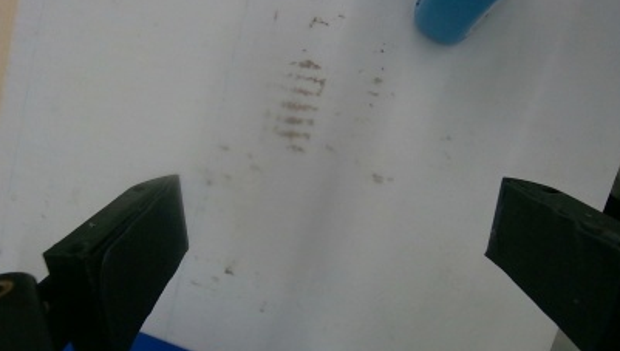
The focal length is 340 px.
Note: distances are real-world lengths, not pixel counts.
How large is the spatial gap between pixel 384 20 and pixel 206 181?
18.9cm

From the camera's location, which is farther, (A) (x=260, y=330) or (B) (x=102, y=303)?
(A) (x=260, y=330)

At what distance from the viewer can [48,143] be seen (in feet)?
0.957

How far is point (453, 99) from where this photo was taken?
254mm

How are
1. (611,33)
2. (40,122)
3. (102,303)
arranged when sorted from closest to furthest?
(102,303) → (611,33) → (40,122)

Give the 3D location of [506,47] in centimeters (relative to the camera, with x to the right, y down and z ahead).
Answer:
(14.4, -9.4, 24.9)

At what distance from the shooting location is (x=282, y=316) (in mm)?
276

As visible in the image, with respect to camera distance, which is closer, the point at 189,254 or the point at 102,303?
the point at 102,303

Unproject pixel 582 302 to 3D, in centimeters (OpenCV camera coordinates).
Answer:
(5.1, 2.4, 6.4)

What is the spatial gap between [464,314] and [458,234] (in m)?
0.064

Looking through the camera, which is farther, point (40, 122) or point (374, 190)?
point (40, 122)

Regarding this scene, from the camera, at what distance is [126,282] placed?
2.62 inches

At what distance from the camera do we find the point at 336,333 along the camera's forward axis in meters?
0.272

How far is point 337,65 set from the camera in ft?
0.858

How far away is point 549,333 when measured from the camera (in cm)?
25.5

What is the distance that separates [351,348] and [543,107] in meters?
0.236

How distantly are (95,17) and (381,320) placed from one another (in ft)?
1.139

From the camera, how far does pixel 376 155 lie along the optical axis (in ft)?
0.859

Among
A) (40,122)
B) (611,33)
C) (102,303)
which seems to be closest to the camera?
(102,303)

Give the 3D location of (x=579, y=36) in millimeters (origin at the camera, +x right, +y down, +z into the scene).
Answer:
(193, -100, 243)

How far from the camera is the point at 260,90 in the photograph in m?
0.269

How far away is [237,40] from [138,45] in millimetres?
86

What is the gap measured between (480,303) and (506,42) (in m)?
0.198
